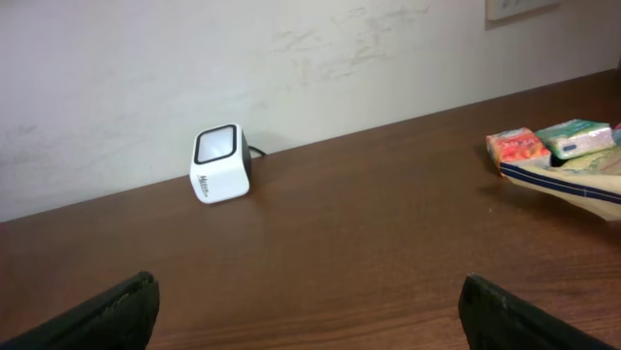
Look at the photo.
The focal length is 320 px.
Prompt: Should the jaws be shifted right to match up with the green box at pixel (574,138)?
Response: yes

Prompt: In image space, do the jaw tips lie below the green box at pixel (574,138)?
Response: yes

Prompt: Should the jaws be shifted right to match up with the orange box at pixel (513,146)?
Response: yes

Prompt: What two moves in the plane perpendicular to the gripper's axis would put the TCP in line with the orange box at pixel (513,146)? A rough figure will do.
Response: 0.26 m to the right, 0.06 m down

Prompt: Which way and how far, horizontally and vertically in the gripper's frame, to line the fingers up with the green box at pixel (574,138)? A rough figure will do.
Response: 0.29 m to the right, 0.04 m down

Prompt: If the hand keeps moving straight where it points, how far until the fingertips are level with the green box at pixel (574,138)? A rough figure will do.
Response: 0.26 m

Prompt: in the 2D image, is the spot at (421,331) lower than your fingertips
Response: yes

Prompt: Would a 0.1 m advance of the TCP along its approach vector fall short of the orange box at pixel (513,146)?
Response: yes

